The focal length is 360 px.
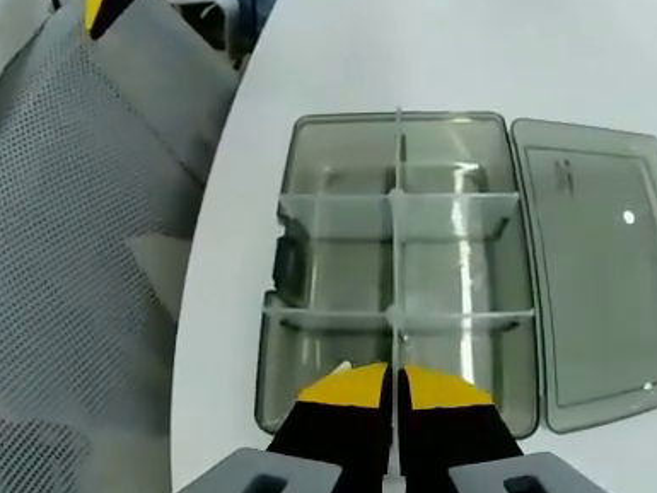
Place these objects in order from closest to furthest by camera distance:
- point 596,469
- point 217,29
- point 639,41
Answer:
point 596,469 → point 639,41 → point 217,29

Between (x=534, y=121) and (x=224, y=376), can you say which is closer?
(x=534, y=121)

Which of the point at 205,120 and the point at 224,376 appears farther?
the point at 205,120

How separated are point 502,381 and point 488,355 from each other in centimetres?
1.6

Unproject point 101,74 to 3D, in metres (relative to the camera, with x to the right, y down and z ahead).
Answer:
(-0.168, -0.112, 0.199)

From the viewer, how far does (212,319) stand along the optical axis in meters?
0.208

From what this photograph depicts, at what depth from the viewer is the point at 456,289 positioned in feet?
0.602

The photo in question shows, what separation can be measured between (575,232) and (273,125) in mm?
213

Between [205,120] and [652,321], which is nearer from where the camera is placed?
[652,321]

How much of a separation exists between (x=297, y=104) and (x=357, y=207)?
0.130 meters

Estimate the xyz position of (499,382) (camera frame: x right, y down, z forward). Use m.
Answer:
(0.082, 0.072, 0.159)

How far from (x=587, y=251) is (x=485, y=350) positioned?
0.075 meters

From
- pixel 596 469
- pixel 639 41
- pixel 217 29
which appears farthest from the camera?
pixel 217 29

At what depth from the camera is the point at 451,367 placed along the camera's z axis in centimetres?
16.9

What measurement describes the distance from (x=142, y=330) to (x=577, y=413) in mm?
254

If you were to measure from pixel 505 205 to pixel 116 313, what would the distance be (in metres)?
0.237

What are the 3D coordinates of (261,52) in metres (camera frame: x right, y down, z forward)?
(-0.068, -0.175, 0.295)

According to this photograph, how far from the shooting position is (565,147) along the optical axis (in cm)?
16.9

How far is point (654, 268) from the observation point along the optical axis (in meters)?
0.137

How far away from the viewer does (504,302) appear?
16.6cm

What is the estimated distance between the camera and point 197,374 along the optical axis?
19.7 cm

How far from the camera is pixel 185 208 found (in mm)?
266

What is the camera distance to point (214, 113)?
0.278 meters
